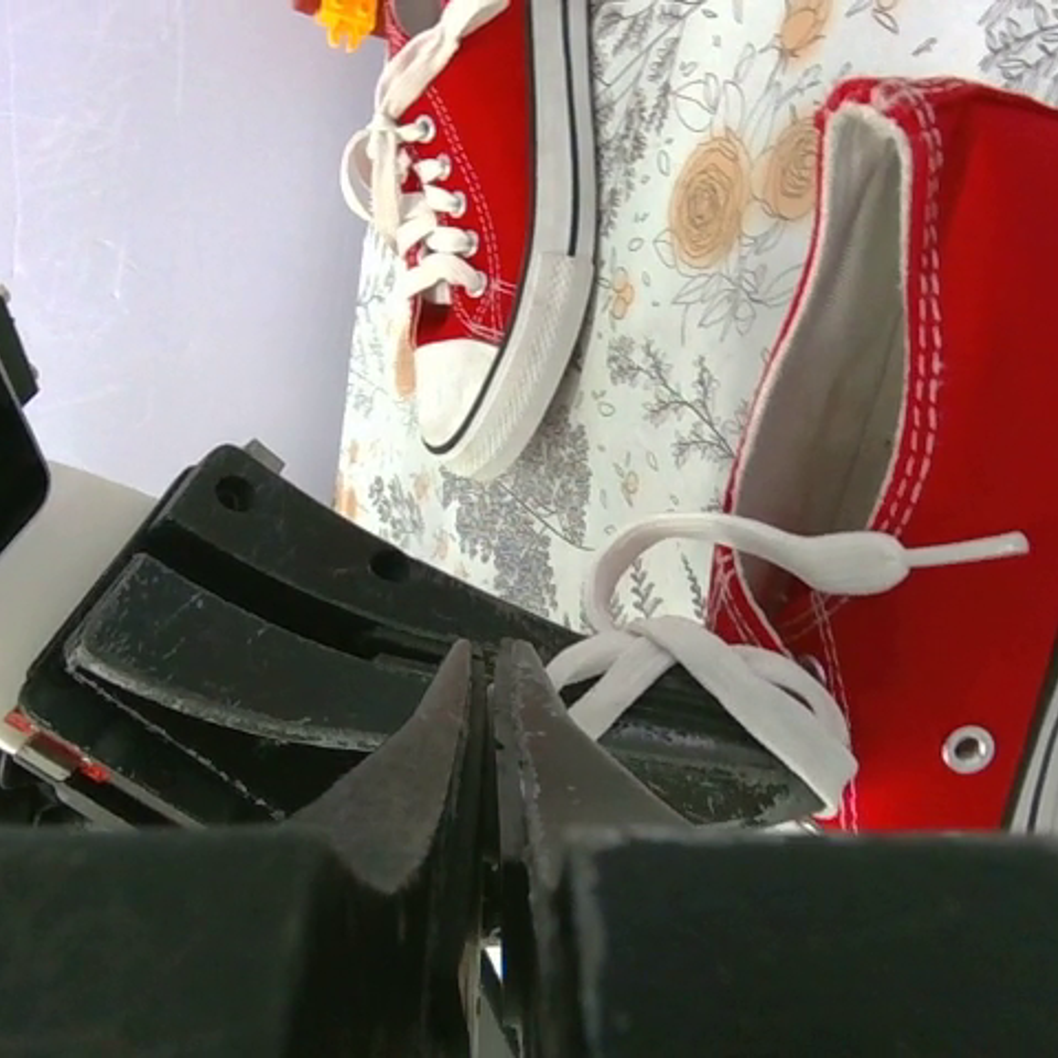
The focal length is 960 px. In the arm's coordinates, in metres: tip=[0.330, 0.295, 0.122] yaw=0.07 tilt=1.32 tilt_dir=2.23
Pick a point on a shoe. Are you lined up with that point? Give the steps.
Shoe: pixel (466, 175)
Where the gripper would land if lowered straight down: (1013, 640)
Gap right in the image: about -0.181 m
Gap up in the image: about 0.165 m
Image right, in the arm's axes = (cos(yaw), sin(yaw)) = (cos(0.07), sin(0.07)) = (0.998, 0.070)
Image up, in the arm's axes = (-sin(yaw), cos(yaw)) = (-0.070, 0.998)
Move = gap right * image right + gap up * image up = -0.181 * (0.998, 0.070) + 0.165 * (-0.070, 0.998) = (-0.192, 0.152) m
Target = tip + move = (0.330, 0.295) + (-0.192, 0.152) = (0.138, 0.447) m
Length of the move = sqrt((-0.192)^2 + 0.152^2) = 0.245 m
Lined up (within 0.02 m)? 0.245 >= 0.02, so no
